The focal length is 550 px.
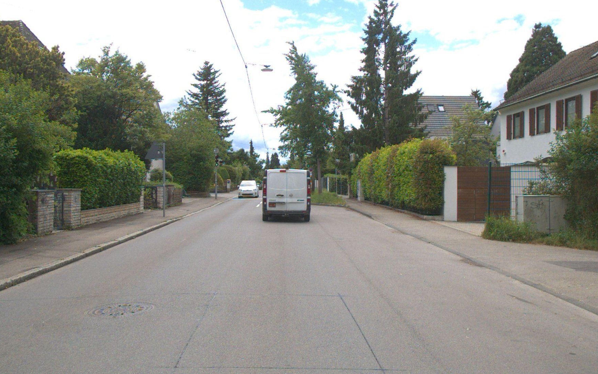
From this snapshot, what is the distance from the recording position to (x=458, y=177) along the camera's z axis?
2190 cm

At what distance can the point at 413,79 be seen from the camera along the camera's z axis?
140ft

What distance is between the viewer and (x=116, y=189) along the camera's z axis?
19.9 metres

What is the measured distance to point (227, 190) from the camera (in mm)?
63615

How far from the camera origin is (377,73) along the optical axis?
143ft

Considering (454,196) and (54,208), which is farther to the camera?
(454,196)

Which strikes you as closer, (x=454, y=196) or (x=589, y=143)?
(x=589, y=143)

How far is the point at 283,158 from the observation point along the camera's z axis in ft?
210

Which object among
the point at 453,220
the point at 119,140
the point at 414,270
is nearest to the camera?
the point at 414,270

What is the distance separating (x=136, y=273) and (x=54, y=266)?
1.90 meters

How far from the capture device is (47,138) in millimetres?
13680

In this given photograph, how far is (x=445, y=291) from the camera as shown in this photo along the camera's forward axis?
810cm

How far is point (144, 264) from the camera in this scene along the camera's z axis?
1053cm

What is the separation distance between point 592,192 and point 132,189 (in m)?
16.4

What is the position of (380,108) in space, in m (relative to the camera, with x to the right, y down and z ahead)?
(6.61, -6.08, 44.89)

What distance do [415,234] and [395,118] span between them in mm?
24883

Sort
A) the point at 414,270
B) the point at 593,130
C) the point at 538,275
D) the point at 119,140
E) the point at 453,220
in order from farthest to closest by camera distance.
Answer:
the point at 119,140, the point at 453,220, the point at 593,130, the point at 414,270, the point at 538,275

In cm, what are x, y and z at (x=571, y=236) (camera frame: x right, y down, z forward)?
(681, 119, 1375)

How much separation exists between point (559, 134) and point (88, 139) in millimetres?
25927

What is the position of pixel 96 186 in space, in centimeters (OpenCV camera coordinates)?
(-655, -1, 1795)

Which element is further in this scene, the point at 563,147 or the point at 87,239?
the point at 563,147

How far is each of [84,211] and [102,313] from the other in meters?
11.7

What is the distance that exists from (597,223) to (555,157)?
1932 mm
